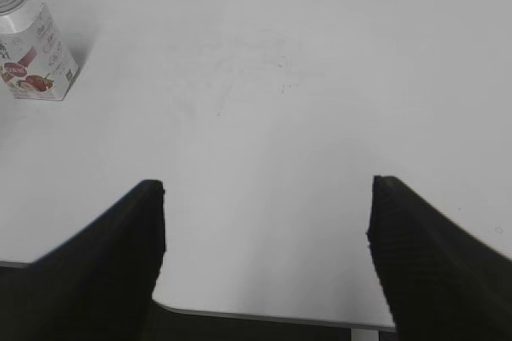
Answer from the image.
Compared with the jaws, the bottle is off to the left.
Along the gripper's pointing direction, the bottle lies ahead of the fingertips by 12 inches.
